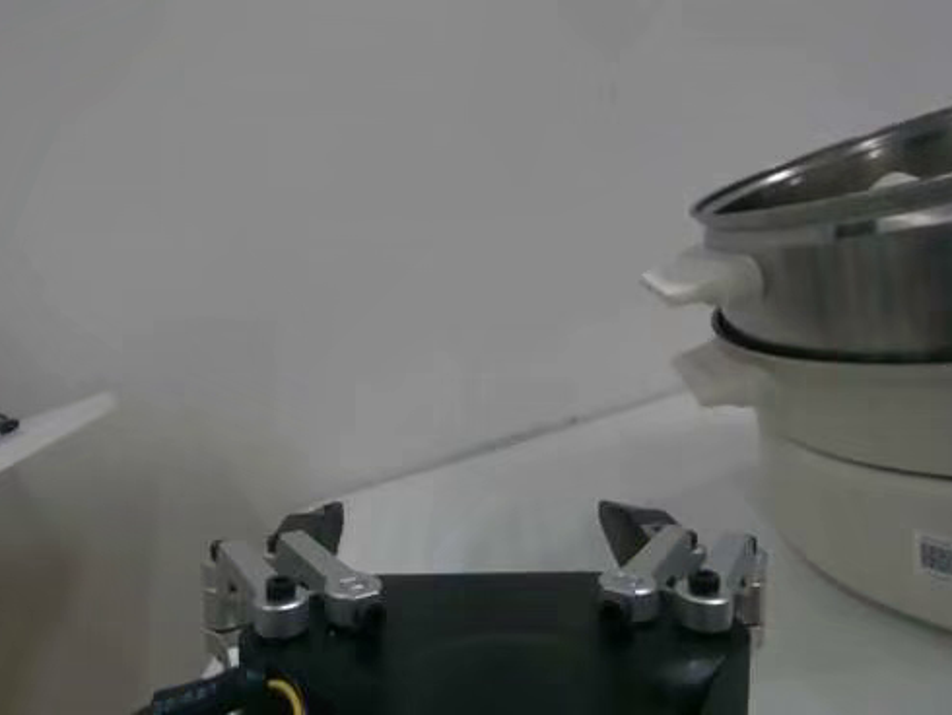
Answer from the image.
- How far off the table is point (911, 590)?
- 3.2 centimetres
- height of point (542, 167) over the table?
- 27.5 centimetres
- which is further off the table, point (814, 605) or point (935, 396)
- point (935, 396)
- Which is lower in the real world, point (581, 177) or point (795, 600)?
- point (795, 600)
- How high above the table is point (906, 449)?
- 10.6 centimetres
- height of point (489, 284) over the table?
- 17.8 centimetres
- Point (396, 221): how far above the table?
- 27.3 centimetres
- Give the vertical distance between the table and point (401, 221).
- 27.1 centimetres
